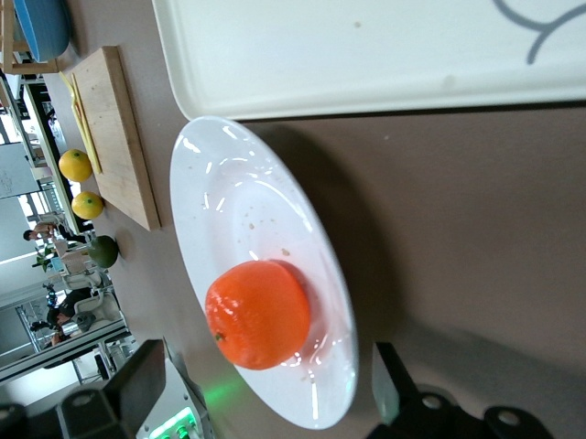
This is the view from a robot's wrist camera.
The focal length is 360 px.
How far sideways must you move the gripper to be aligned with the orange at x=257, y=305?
About 11 mm left, I think.
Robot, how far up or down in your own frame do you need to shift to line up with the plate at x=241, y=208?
Moving 57 mm up aligns it.
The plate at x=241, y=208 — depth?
I'd estimate 268 mm.
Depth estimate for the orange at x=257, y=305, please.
It's about 215 mm away.
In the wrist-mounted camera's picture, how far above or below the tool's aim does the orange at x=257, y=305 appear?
The orange at x=257, y=305 is 2 mm up.
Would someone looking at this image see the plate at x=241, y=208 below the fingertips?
No.
